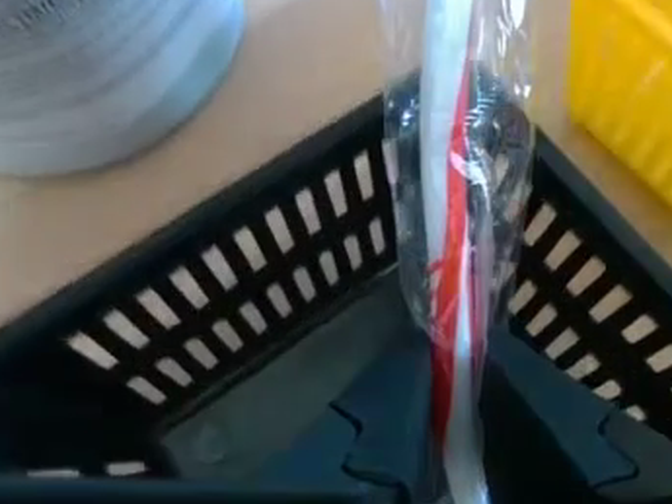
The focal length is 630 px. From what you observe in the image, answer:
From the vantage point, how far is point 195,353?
149 millimetres

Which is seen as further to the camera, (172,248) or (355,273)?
(355,273)

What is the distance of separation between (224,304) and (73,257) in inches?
2.39

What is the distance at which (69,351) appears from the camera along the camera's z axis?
0.115 metres

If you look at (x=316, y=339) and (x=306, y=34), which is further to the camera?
(x=306, y=34)

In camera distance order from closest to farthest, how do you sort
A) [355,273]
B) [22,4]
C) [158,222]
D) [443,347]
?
1. [443,347]
2. [22,4]
3. [355,273]
4. [158,222]

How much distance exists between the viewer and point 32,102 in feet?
0.483

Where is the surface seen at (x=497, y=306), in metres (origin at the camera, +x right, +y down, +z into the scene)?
(0.027, 0.009, 0.105)

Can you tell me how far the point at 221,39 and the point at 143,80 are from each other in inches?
1.20

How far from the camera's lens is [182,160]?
0.180 meters

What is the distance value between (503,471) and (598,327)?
50 mm

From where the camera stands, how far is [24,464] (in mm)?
107

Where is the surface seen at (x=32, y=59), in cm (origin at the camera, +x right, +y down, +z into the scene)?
(-6.3, -4.0, 13.6)

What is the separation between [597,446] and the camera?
0.206ft

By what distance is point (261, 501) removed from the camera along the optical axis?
35mm

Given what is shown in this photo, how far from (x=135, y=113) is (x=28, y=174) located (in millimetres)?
37

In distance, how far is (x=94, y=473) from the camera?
0.125 m
